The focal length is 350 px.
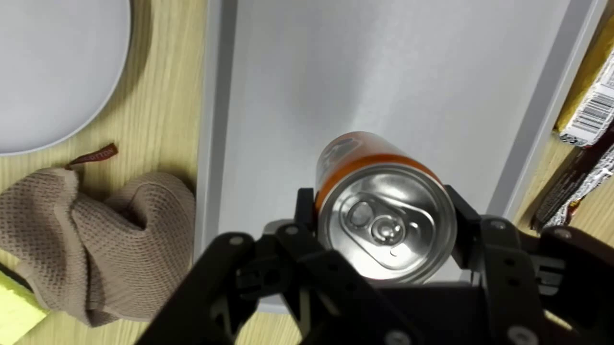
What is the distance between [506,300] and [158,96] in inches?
11.85

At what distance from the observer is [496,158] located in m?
0.335

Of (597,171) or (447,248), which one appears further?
(597,171)

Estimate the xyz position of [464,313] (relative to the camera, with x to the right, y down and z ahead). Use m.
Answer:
(0.037, 0.035, 0.084)

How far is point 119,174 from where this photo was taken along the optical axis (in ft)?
1.082

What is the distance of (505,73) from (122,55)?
0.320 meters

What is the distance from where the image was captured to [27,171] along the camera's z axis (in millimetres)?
325

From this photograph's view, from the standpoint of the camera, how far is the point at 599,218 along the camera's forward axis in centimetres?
36.8

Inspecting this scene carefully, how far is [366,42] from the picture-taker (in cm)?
29.2

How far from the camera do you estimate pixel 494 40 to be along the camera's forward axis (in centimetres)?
29.5

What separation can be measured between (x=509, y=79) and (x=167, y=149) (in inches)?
12.33

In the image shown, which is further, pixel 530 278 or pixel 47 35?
pixel 47 35

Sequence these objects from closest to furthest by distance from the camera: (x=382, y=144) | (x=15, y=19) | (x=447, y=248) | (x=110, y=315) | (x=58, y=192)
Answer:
(x=447, y=248) → (x=382, y=144) → (x=15, y=19) → (x=58, y=192) → (x=110, y=315)

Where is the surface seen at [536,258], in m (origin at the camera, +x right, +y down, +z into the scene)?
(0.075, 0.030, 0.117)

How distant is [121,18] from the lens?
0.270m

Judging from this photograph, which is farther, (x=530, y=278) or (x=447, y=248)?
(x=447, y=248)

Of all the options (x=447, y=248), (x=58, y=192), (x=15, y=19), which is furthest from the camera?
(x=58, y=192)

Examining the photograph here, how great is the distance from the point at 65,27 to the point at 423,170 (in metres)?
0.299

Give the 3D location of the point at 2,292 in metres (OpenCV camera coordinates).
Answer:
(-0.305, 0.122, 0.347)

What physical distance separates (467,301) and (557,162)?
32.6 centimetres

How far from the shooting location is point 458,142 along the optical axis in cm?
32.7

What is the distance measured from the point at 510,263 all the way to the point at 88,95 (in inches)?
12.71

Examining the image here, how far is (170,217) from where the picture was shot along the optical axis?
29.2 cm
